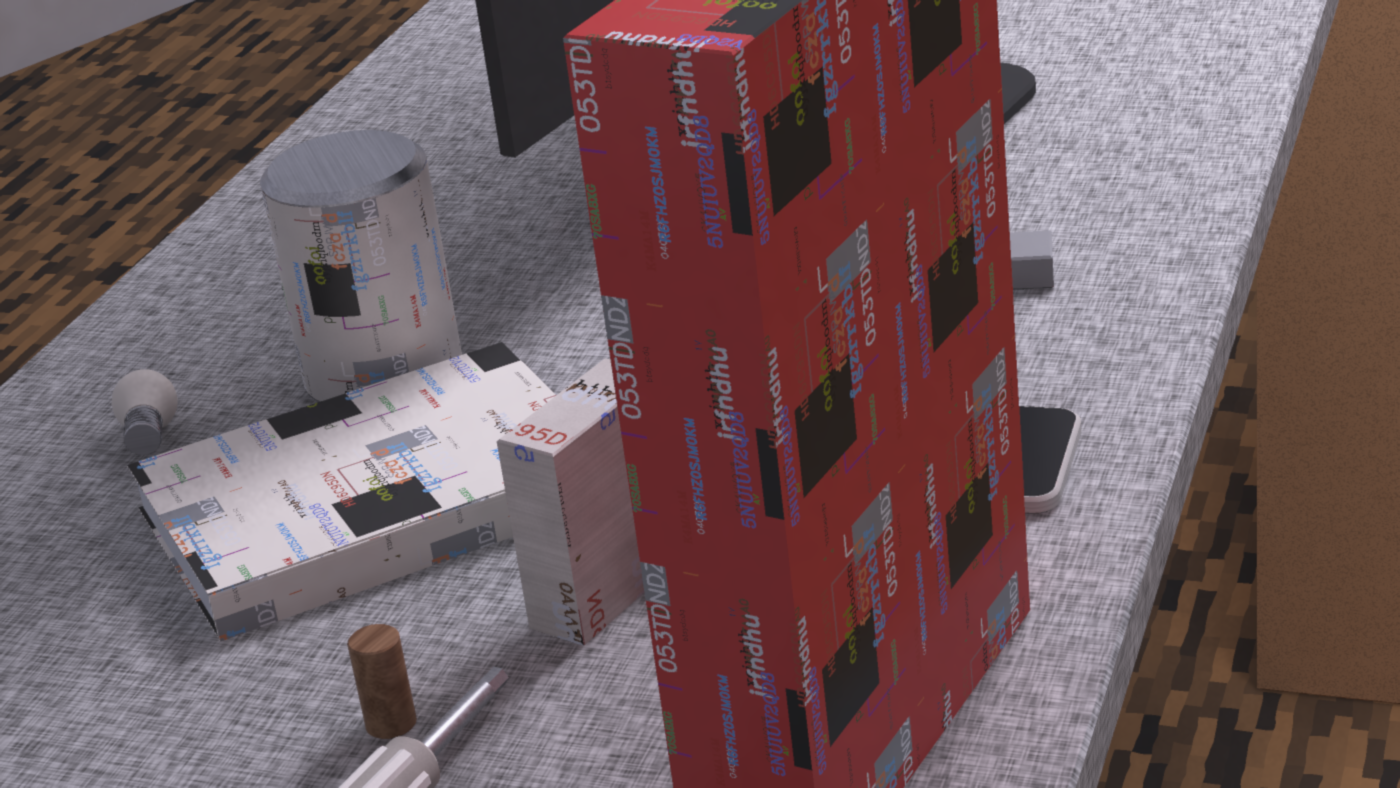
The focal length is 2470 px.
Operator: How long would a straight line from the book at column 340, row 490 to the can at column 359, row 259 be? Use metres. Tell me briefly.
Robot: About 0.115 m apart.
Operator: Less than 0.5 m between the lens and the can at column 359, row 259?
Robot: nope
Operator: Estimate how far from the lens the point at column 320, row 379 is. Use metres. Tell me briefly.
Robot: Roughly 1.114 m.
Operator: distance camera the cylinder at column 382, row 681
Use metres. Tell me briefly.
Robot: 0.889 m or so.
Operator: distance from the box at column 572, row 510 to the cylinder at column 382, row 681? Use metres. Tell me briefly.
Robot: approx 0.094 m
Operator: Please identify which of the box at column 572, row 510 and the point at column 831, row 748 is nearest the camera. Tell me briefly.
Robot: The point at column 831, row 748, it seems.
Operator: From the camera's viewpoint, is the point at column 66, row 39 closer in than the book at column 340, row 490?
Robot: nope
